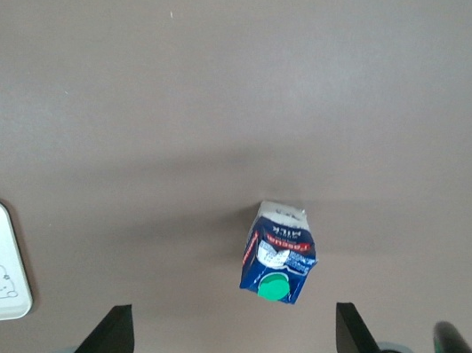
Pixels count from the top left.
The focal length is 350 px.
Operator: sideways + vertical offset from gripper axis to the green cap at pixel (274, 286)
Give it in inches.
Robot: You'd move 1.2in to the right and 3.1in down.
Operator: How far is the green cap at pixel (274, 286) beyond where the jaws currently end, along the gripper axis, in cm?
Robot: Approx. 21.0cm.
